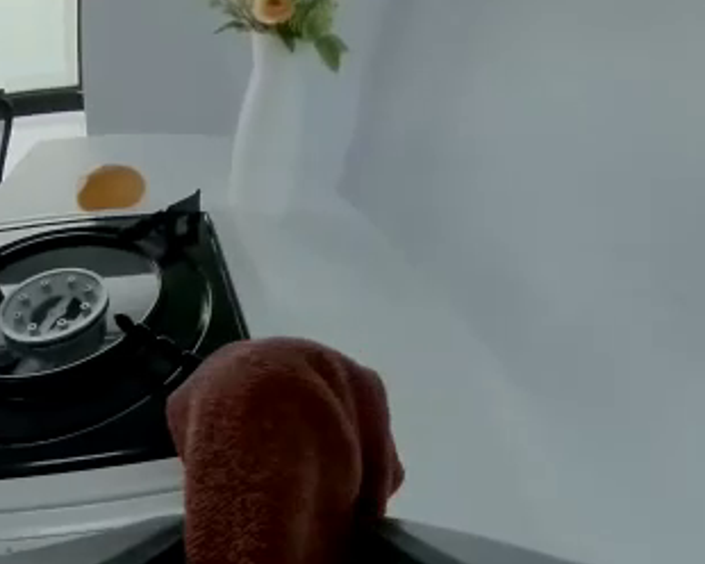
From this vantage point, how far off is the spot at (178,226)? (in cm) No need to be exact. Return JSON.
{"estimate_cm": 25}
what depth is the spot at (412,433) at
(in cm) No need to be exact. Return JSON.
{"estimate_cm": 28}
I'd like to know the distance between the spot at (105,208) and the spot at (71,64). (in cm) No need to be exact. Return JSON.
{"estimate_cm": 122}
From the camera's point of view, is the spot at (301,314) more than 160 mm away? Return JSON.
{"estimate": true}
